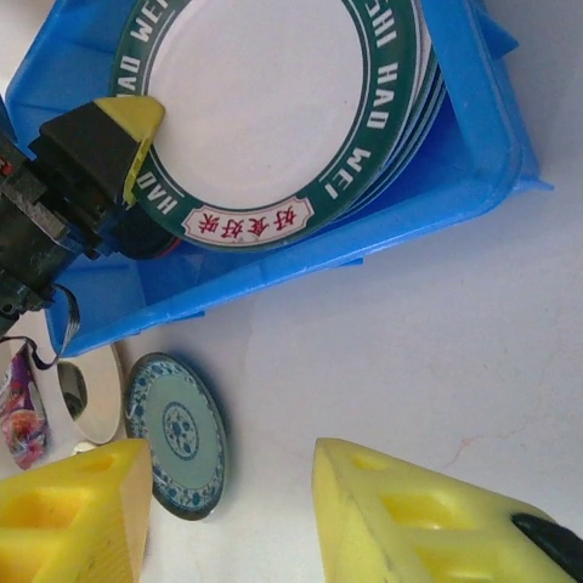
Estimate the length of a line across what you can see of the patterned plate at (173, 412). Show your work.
Actual span ≈ 14.7 cm
Edge pixels: (144, 357), (211, 510)
Span in pixels = √((211 − 144)² + (510 − 357)²) = 167 px
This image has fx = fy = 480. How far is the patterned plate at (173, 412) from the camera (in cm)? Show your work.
Depth = focal length × actual span ÷ span in pixels = 480 × 14.7 ÷ 167 = 42.3 cm
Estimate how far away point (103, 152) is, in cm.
26.4
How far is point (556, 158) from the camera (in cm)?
21.0
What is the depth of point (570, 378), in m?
0.21
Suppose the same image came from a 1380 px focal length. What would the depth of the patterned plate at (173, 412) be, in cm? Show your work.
Depth = focal length × actual span ÷ span in pixels = 1380 × 14.7 ÷ 167 = 121.5 cm
